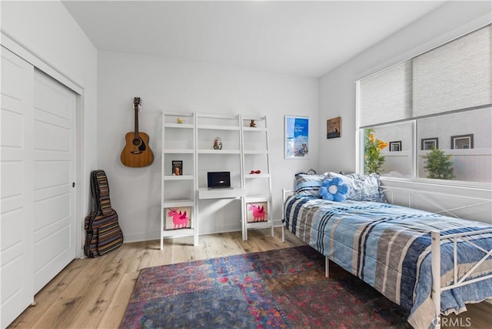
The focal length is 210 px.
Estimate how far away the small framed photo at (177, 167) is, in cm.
298.4
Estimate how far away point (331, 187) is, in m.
2.576
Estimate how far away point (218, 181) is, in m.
3.018
